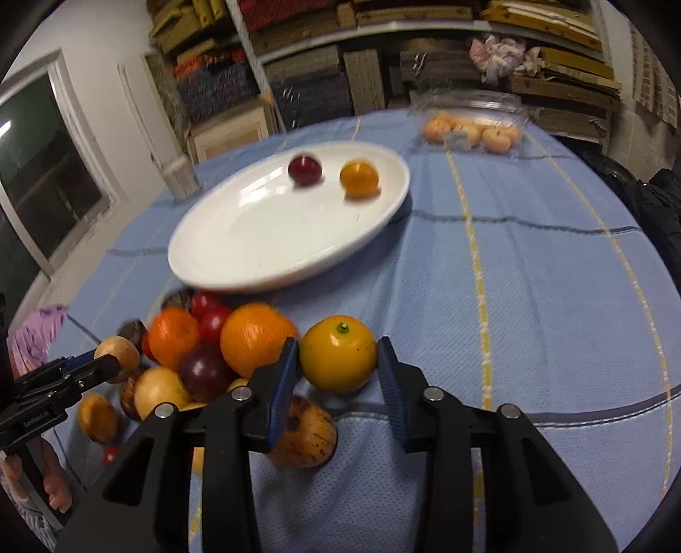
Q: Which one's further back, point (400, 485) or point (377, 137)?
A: Comparing point (377, 137) and point (400, 485), the more distant object is point (377, 137).
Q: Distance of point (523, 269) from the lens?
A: The camera's distance to point (523, 269) comes out to 0.158 metres.
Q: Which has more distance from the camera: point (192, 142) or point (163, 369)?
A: Of point (163, 369) and point (192, 142), the camera is farther from point (192, 142).
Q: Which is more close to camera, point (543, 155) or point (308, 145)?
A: Between point (308, 145) and point (543, 155), the nearer to the camera turns out to be point (543, 155).
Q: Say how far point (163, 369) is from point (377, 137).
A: The distance from point (163, 369) to point (377, 137) is 0.443 metres.
